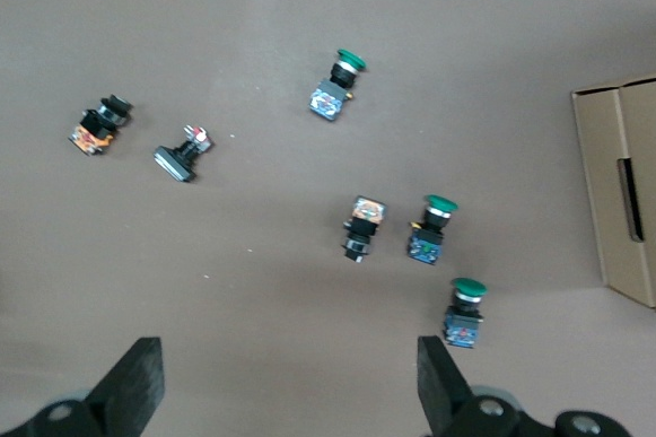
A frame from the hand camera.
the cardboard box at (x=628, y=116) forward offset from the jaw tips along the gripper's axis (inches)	10.4
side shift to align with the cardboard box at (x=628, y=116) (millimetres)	right by 312
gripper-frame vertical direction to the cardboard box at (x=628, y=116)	up
